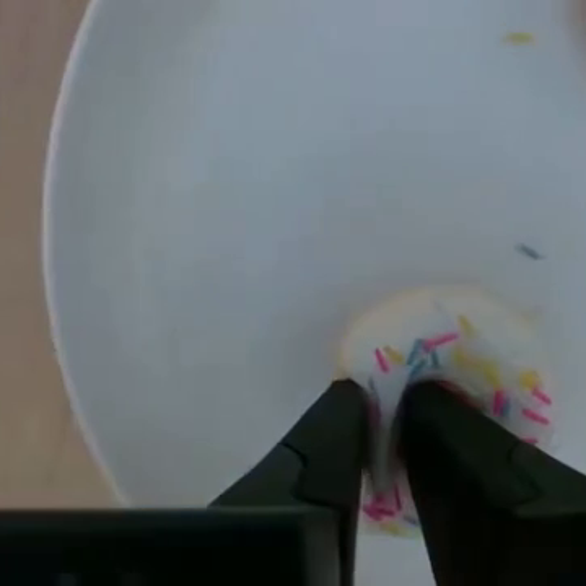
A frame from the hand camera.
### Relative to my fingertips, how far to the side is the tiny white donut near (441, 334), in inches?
0.5 inches to the right or so.

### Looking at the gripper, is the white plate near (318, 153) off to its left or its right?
My answer: left.

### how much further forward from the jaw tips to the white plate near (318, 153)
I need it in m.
Roughly 0.017 metres.

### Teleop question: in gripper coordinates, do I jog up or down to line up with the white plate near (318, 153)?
You'd move up.

